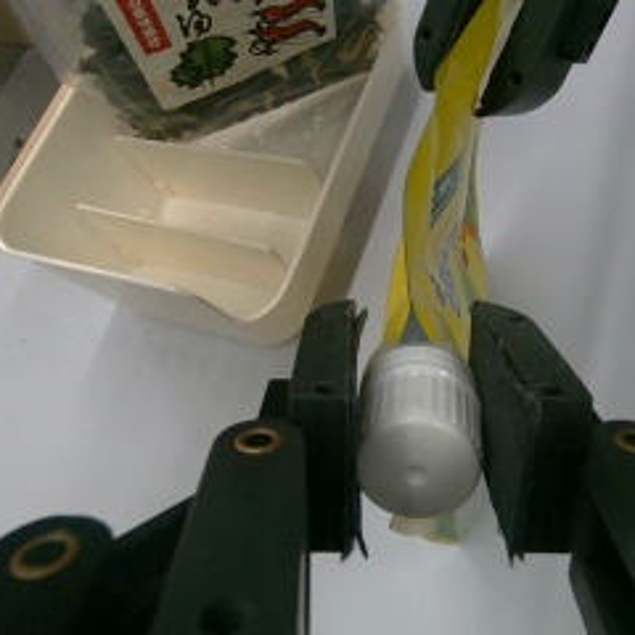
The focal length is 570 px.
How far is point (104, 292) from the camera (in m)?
0.304
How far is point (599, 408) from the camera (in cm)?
26.1
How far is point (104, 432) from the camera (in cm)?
32.0
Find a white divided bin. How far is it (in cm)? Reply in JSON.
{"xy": [223, 260], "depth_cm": 30.0}
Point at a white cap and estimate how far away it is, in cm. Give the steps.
Position in the image: (419, 451)
Edges: (419, 345), (419, 517)
Size in pixels = 517 − 345 = 172 px
Physical size ≈ 2.7 cm
Distance = focal length × physical size / size in pixels = 570 × 2.7 / 172 = 8.9 cm
